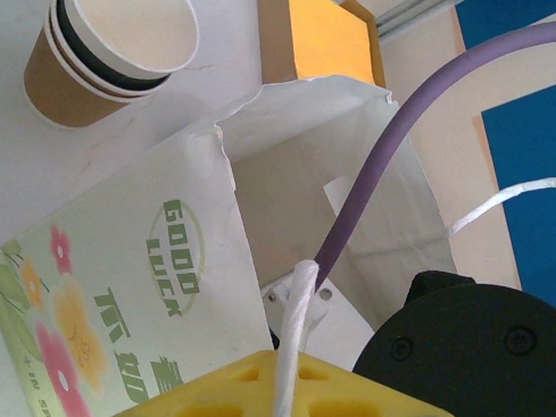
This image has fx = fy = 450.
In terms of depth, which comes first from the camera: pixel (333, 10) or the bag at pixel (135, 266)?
bag at pixel (135, 266)
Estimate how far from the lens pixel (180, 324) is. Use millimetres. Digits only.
151
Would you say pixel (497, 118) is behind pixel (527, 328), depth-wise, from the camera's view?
Yes
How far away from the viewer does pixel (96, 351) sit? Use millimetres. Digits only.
200
